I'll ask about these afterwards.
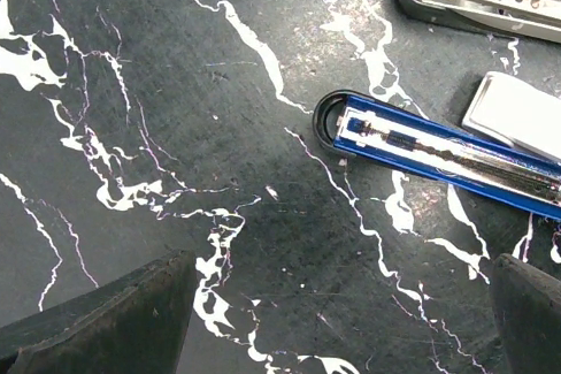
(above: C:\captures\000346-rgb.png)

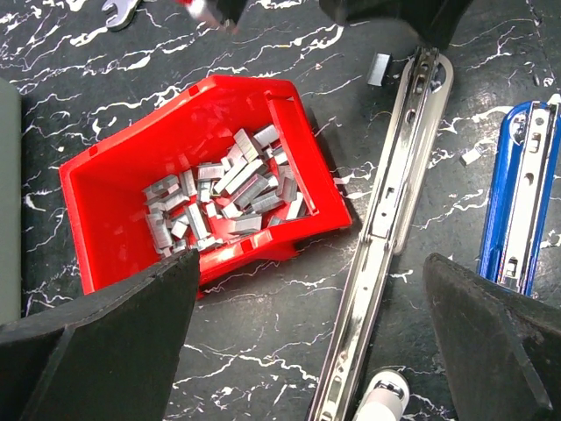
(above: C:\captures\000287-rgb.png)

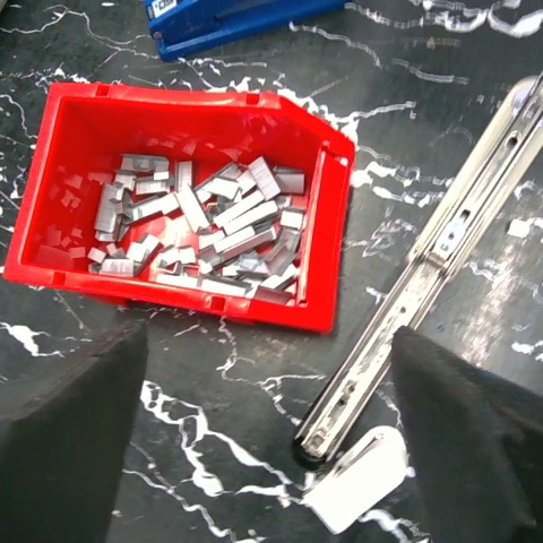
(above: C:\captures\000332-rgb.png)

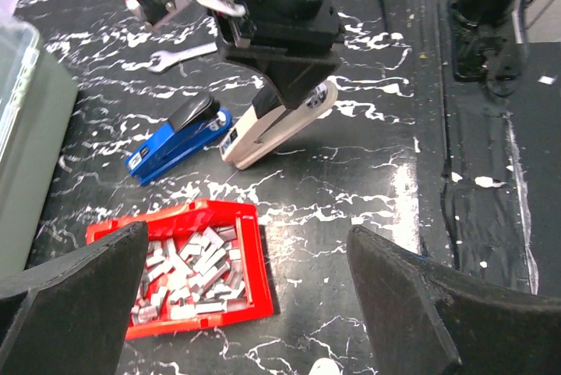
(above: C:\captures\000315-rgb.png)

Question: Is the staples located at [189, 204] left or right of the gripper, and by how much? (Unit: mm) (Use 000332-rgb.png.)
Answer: left 55

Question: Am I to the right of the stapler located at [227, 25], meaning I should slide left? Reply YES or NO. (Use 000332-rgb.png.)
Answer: YES

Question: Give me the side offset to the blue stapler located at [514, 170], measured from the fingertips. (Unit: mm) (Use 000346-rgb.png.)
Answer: right 79

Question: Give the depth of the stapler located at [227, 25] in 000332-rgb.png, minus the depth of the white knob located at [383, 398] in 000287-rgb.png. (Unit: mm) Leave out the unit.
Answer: 133

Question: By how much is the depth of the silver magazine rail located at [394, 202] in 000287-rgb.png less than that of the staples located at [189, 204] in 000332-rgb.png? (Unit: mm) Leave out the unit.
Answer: 76

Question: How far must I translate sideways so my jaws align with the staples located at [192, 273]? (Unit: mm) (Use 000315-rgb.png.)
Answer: left 66

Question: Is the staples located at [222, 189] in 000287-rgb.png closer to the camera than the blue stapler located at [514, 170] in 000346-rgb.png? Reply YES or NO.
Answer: NO

